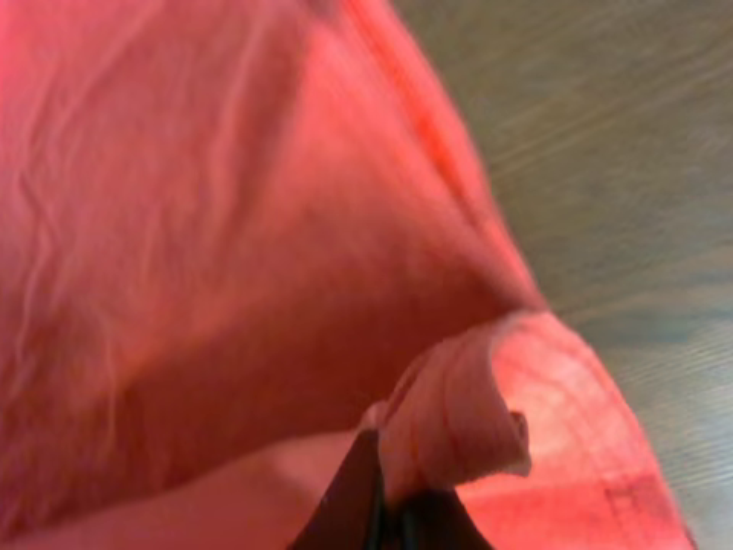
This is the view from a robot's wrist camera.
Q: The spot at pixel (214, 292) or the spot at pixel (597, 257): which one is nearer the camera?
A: Between the spot at pixel (214, 292) and the spot at pixel (597, 257), the one that comes first in depth is the spot at pixel (597, 257).
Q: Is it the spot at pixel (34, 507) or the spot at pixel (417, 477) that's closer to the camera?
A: Of the spot at pixel (34, 507) and the spot at pixel (417, 477), the shallower in depth is the spot at pixel (417, 477).
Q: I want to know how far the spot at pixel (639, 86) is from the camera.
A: From the look of it, the spot at pixel (639, 86) is 5.8 inches from the camera.
